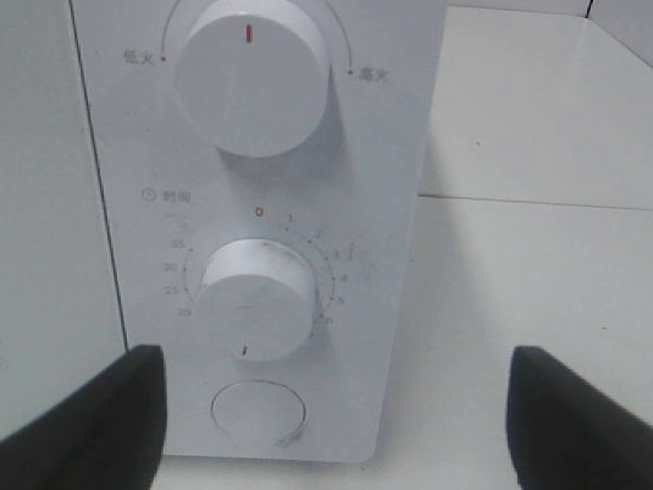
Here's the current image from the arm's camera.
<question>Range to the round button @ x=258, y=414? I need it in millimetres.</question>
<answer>~233 millimetres</answer>
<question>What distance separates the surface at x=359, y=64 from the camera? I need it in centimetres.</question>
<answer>~15.9 centimetres</answer>
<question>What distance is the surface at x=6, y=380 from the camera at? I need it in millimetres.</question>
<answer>~228 millimetres</answer>
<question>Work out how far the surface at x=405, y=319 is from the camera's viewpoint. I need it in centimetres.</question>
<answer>~35.4 centimetres</answer>
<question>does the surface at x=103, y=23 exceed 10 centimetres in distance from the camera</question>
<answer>yes</answer>
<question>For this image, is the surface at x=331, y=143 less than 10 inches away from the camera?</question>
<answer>yes</answer>
